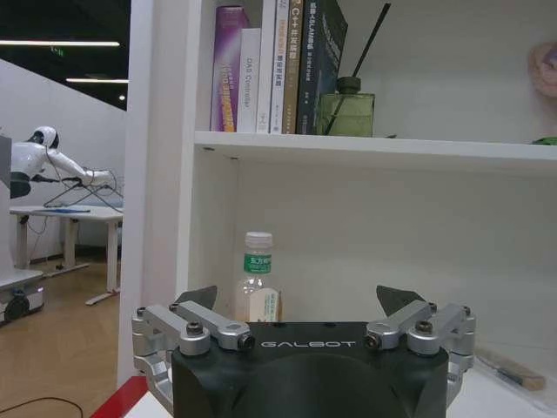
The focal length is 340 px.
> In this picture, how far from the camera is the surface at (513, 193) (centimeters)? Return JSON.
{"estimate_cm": 64.7}
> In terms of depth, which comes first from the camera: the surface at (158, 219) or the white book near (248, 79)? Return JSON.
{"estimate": "white book near (248, 79)"}
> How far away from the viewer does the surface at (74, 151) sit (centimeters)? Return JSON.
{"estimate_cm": 437.9}
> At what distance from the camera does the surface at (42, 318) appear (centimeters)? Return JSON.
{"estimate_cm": 248.4}
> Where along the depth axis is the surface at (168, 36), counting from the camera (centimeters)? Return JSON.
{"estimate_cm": 74.4}
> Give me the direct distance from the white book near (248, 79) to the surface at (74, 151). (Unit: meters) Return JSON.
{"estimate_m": 4.673}
